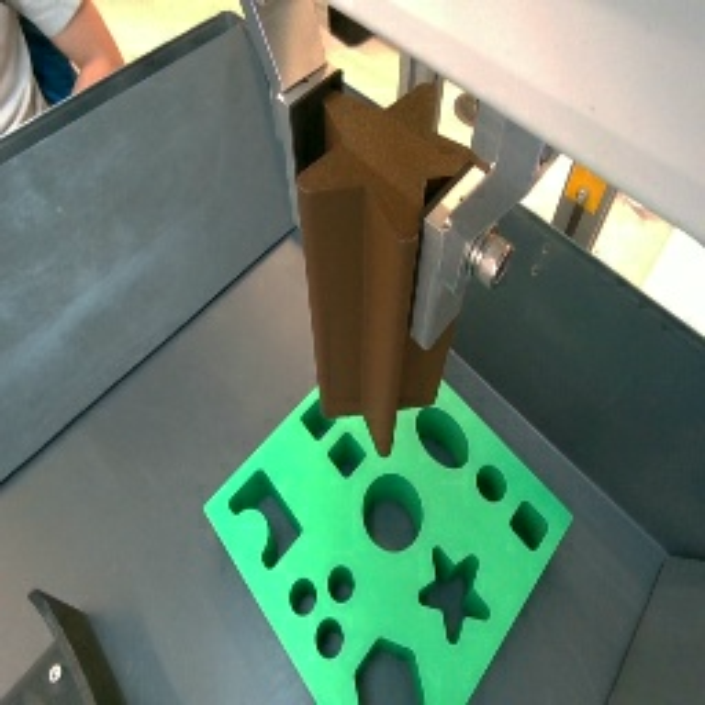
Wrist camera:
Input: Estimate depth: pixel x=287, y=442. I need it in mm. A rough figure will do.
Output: 402 millimetres
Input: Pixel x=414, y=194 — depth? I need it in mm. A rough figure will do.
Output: 111 millimetres
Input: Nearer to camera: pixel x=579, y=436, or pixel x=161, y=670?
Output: pixel x=161, y=670
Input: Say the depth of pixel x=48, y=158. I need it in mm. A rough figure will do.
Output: 439 millimetres
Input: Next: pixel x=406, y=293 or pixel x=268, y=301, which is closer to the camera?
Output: pixel x=406, y=293
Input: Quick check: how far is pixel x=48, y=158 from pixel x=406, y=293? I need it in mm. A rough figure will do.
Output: 477 millimetres
